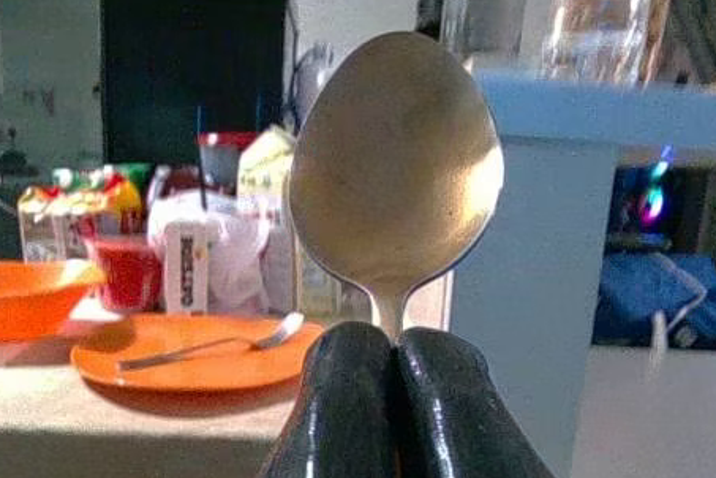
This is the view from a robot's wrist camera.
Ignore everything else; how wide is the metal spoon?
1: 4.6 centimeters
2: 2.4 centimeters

1

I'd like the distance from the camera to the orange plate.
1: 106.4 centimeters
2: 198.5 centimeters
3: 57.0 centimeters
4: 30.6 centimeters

3

